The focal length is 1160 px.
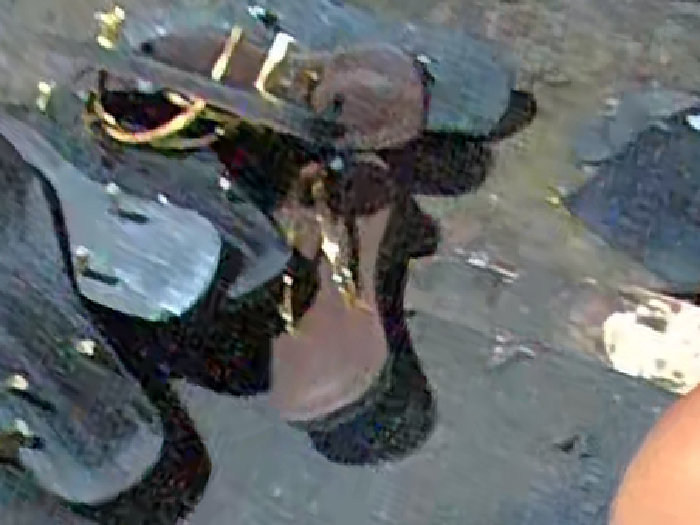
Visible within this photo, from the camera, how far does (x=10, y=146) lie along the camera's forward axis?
0.709m

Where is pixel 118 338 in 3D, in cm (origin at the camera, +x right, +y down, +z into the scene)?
(-13.4, 4.4, 67.6)

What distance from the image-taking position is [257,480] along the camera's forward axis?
0.661m

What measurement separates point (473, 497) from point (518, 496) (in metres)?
0.025

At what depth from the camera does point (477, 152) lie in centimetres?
84.6

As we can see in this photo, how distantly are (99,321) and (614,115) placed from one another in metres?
0.426

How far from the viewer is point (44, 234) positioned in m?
0.684

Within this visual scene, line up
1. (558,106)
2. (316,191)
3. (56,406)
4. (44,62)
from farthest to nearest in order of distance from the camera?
(44,62) > (558,106) > (316,191) > (56,406)

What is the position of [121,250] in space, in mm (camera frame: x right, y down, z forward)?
(-135, -7, 690)

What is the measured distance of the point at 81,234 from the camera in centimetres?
69.8

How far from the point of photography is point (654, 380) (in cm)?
68.3

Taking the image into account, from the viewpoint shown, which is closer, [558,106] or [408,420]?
[408,420]

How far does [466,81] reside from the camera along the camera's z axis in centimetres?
92.0

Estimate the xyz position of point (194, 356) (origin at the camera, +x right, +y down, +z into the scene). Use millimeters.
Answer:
(-92, 56, 688)

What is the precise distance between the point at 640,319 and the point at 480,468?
0.136 meters

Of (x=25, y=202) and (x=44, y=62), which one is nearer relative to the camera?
(x=25, y=202)

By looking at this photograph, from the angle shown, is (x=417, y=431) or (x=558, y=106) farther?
(x=558, y=106)

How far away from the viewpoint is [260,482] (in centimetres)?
66.0

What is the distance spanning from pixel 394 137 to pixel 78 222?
0.261 m

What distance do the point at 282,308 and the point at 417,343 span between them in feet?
0.281

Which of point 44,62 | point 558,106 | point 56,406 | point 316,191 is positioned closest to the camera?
point 56,406

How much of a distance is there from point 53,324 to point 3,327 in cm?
2.7

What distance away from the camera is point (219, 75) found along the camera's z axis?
733 mm
